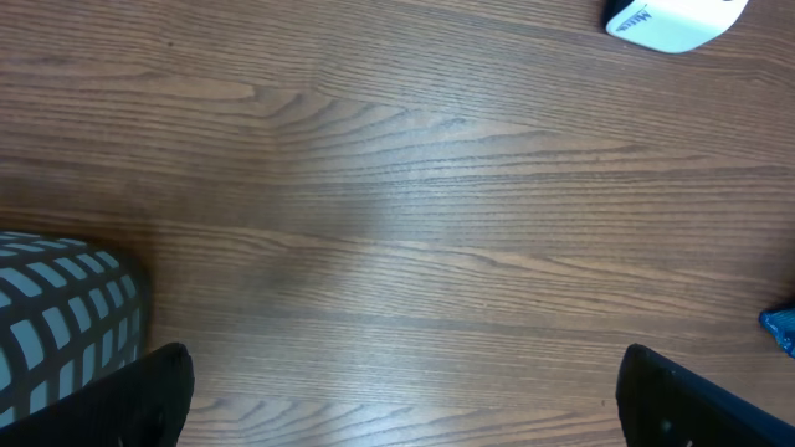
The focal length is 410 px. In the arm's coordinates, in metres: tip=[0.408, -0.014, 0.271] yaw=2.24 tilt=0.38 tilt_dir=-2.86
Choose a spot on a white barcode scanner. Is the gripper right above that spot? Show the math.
White barcode scanner: pixel (668, 25)
Where the gripper would land: (352, 229)
Gap right in the image ≈ 0.267 m
Gap up in the image ≈ 0.181 m
Image right, in the arm's axes = (cos(yaw), sin(yaw)) = (cos(2.24), sin(2.24)) = (-0.620, 0.784)
Image up, in the arm's axes = (-sin(yaw), cos(yaw)) = (-0.784, -0.620)
Move = gap right × image right + gap up × image up = 0.267 × (-0.620, 0.784) + 0.181 × (-0.784, -0.620) = (-0.307, 0.097) m
Goal = tip + move = (0.408, -0.014) + (-0.307, 0.097) = (0.101, 0.083) m
Distance to move = √((-0.307)² + 0.097²) = 0.322 m
Lined up (within 0.02 m)? 0.322 ≥ 0.02, so no
